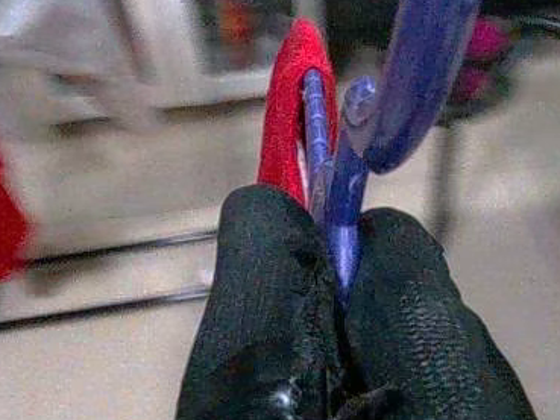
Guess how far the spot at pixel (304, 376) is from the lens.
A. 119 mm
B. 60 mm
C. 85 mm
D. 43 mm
B. 60 mm

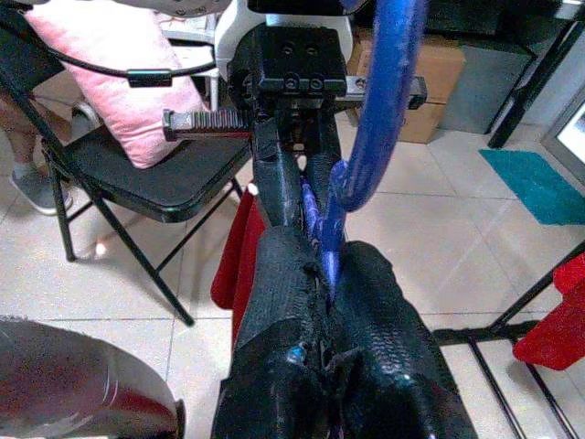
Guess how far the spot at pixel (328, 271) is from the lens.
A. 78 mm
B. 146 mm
A. 78 mm

